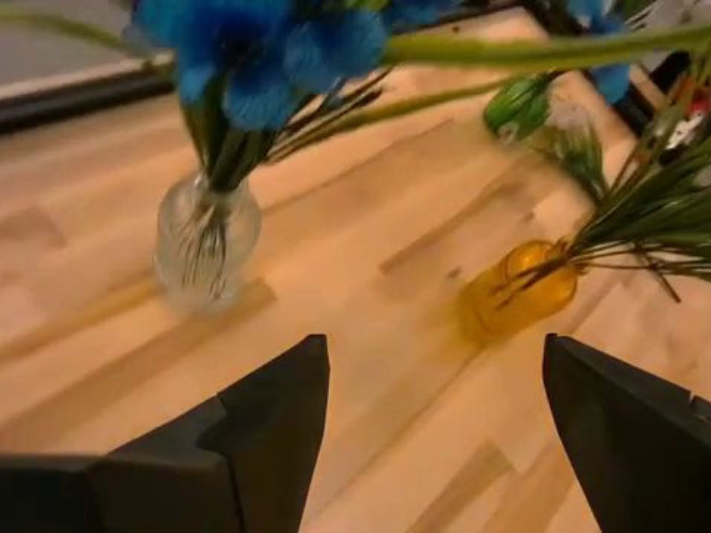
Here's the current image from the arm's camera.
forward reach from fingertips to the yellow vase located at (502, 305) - 27.5 centimeters.
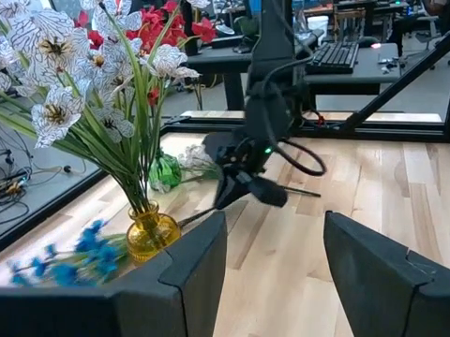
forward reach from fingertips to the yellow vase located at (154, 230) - 19.8 centimeters.
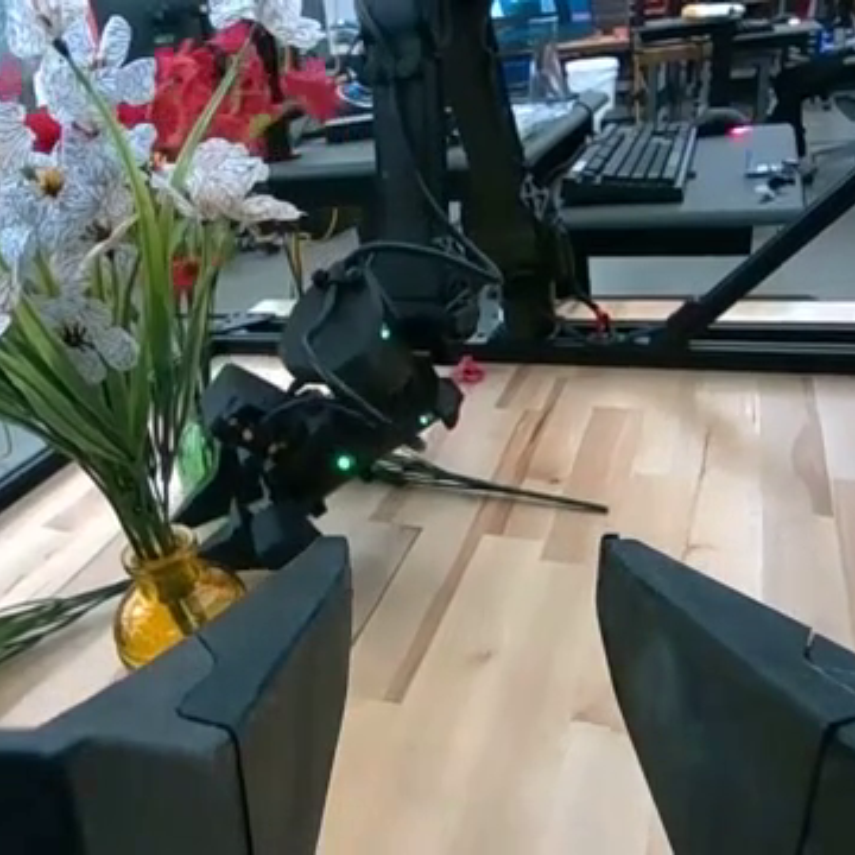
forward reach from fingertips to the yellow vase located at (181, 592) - 19.8 centimeters.
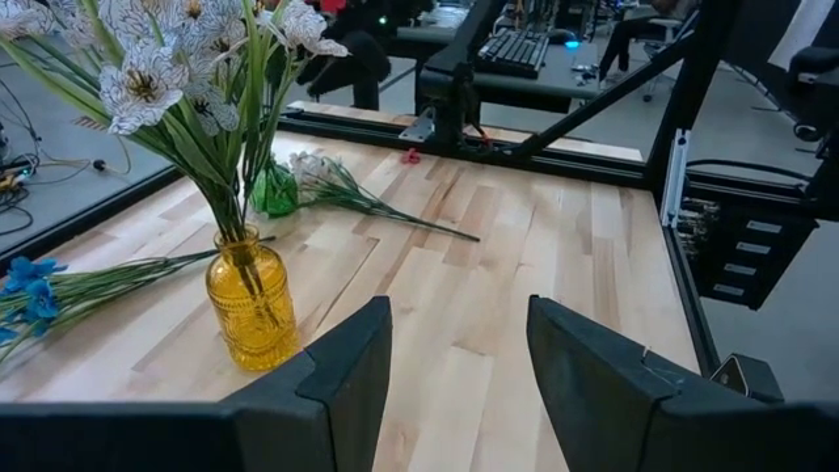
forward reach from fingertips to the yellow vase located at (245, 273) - 20.6 centimeters.
